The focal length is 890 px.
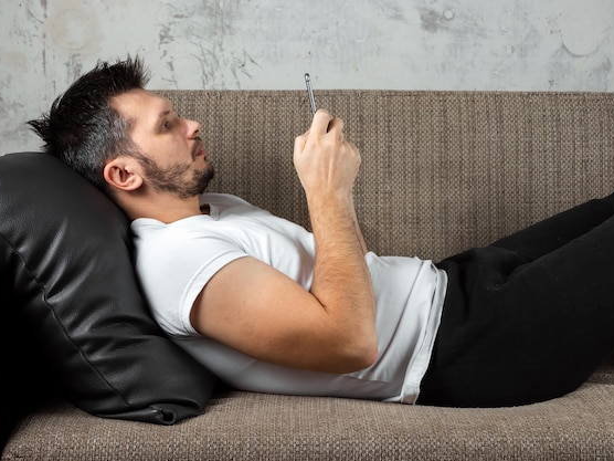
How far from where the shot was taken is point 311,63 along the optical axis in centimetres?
243

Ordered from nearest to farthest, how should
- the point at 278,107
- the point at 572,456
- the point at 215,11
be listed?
the point at 572,456 < the point at 278,107 < the point at 215,11

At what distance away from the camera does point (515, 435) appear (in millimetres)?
1306

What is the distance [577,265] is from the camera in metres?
1.54

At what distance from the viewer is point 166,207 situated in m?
1.66

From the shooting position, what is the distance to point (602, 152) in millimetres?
2027

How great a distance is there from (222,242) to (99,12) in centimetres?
119

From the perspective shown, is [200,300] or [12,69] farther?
[12,69]

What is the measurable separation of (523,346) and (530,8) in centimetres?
126

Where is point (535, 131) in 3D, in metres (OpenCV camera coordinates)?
(0.52, -0.23, 2.02)

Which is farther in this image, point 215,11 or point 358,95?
point 215,11

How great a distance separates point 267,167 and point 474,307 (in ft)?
2.11

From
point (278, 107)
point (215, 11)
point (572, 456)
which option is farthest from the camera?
point (215, 11)

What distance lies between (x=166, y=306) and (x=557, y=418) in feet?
2.08

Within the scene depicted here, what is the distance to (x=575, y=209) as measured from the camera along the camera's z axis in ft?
6.15

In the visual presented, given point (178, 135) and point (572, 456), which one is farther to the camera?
point (178, 135)

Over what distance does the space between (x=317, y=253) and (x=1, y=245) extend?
50cm

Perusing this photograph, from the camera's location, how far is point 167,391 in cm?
137

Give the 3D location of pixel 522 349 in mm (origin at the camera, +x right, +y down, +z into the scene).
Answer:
(362, 200, 1496)

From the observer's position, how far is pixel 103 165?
1629mm

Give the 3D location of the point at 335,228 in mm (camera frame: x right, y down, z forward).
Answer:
(47, -4, 1498)

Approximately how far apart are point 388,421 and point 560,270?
434 mm

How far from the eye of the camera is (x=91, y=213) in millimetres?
1447
